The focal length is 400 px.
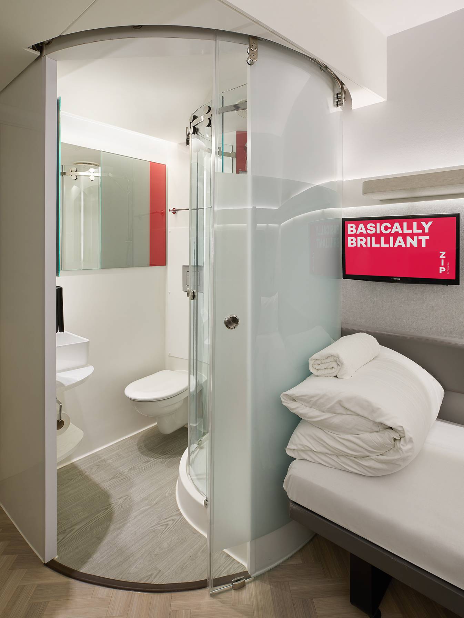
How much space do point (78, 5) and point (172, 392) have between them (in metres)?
2.18

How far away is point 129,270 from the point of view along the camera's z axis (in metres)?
3.10

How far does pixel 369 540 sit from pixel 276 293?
1026mm

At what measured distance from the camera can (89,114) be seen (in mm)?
2635

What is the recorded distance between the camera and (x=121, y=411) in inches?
123

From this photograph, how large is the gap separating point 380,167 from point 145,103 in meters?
1.44

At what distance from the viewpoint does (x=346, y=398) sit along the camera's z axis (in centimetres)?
159

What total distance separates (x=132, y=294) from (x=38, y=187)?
4.64ft

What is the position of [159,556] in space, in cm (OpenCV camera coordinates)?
(-36, 122, 196)

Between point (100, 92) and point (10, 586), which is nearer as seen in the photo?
point (10, 586)

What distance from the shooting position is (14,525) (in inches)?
85.0

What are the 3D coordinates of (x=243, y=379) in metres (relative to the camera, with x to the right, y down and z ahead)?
(0.05, 0.32, 1.77)

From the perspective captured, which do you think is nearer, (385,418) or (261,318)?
(385,418)

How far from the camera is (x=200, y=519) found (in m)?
2.14

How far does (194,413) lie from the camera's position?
2354 millimetres

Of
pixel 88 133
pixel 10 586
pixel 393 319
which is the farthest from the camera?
pixel 88 133

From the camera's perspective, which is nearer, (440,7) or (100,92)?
(440,7)

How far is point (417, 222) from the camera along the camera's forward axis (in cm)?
205

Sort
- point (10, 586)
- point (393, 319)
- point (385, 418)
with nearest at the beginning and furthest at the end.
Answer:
point (385, 418) < point (10, 586) < point (393, 319)

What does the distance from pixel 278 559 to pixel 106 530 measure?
93 cm

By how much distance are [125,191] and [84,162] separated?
1.14 feet

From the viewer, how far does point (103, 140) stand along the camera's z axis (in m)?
2.86

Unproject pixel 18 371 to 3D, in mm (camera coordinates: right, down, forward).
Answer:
(-1106, 325, 2057)
